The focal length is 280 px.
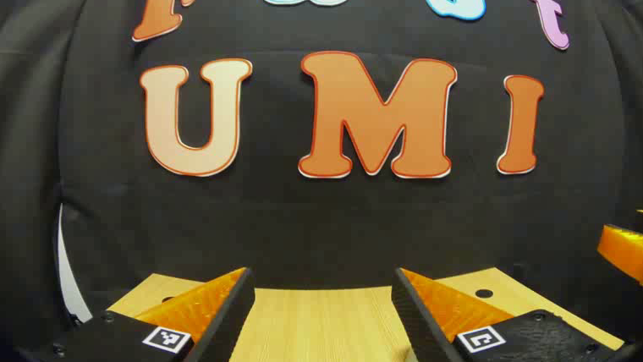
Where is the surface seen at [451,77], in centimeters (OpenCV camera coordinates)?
(31.0, -27.1, 54.3)

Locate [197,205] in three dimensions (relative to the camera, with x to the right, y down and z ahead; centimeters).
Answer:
(-28.6, 6.9, 58.0)

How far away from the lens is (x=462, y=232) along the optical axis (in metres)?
0.632

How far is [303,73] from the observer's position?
53.7 centimetres

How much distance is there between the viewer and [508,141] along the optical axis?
22.67 inches

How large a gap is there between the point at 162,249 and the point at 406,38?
2.798 ft

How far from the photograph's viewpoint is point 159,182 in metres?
0.568

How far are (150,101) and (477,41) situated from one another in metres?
0.855

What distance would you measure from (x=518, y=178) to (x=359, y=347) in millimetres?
613

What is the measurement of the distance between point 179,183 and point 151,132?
0.155 meters

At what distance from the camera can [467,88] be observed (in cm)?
55.8

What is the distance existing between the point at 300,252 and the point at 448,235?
373mm

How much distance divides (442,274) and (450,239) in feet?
0.394

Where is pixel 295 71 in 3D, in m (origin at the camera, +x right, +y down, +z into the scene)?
(-0.057, -0.266, 0.536)

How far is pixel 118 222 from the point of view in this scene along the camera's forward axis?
578mm

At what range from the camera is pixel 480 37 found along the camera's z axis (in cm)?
53.1

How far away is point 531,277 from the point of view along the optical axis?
2.094 ft

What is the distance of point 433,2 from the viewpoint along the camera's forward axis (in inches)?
20.09
